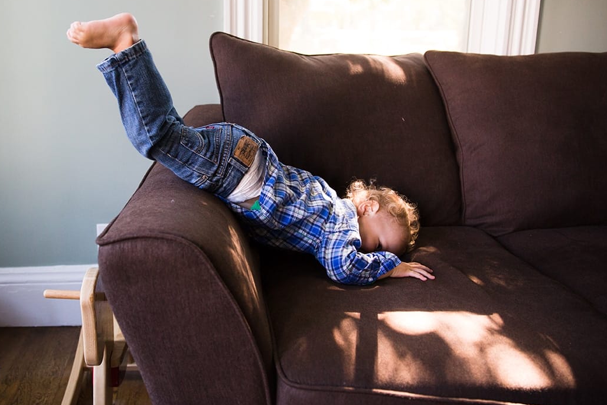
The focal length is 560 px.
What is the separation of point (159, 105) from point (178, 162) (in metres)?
0.14

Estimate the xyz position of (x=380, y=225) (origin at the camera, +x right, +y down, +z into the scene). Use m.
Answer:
(0.22, 0.07, 1.62)

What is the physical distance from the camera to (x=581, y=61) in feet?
6.26

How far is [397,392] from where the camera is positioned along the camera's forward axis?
105 centimetres

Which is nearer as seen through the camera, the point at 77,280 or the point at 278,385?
the point at 278,385

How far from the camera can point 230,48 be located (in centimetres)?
163

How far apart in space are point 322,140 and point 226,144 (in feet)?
1.27

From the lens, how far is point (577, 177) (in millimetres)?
1788

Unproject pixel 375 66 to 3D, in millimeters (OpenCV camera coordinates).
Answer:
(233, -439, 1823)

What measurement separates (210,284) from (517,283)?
83 centimetres

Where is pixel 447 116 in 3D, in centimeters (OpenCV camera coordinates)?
(48, -29, 188)

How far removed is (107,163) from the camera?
6.83 ft

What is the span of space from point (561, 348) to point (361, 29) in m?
1.56

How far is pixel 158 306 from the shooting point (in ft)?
3.31

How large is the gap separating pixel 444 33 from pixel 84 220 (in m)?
1.63

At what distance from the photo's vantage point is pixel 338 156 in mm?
1720

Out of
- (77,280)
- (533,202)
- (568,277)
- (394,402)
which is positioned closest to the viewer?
(394,402)

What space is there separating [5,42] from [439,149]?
59.5 inches

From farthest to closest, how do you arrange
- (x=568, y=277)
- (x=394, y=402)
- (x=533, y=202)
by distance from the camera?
(x=533, y=202)
(x=568, y=277)
(x=394, y=402)

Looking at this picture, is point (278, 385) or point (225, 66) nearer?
point (278, 385)

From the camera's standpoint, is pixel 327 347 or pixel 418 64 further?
pixel 418 64

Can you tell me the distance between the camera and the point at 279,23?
2240 millimetres

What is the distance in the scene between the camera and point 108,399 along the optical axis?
1.43m
